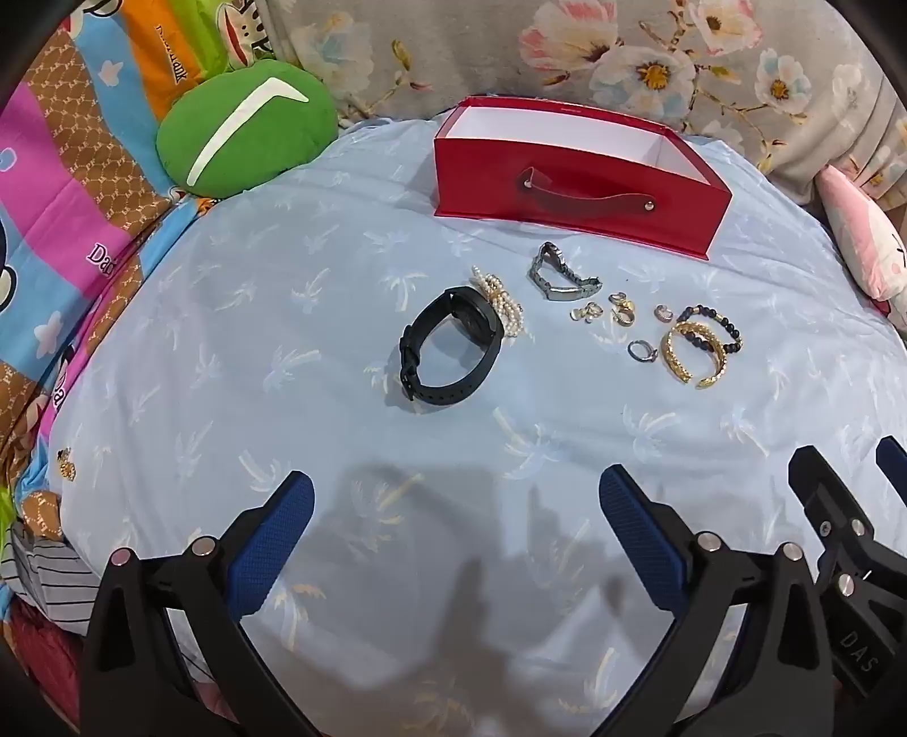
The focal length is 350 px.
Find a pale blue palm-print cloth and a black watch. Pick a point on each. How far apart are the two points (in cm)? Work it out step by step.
Pale blue palm-print cloth: at (458, 587), depth ≈ 16.0 cm
Black watch: at (464, 303), depth ≈ 23.0 cm
Difference in the image plane ≈ 16.0 cm
Depth difference = 23.0 − 16.0 = 7.0 cm
Total distance = √(difference in the image plane² + depth difference²) = √(16.0² + 7.0²) = 17.5 cm
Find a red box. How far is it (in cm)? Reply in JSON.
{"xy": [577, 167], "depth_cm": 28.2}
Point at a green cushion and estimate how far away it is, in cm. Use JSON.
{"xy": [284, 134], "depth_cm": 48.0}
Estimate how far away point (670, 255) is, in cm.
31.1
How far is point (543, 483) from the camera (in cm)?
19.2
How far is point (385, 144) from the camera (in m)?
0.49
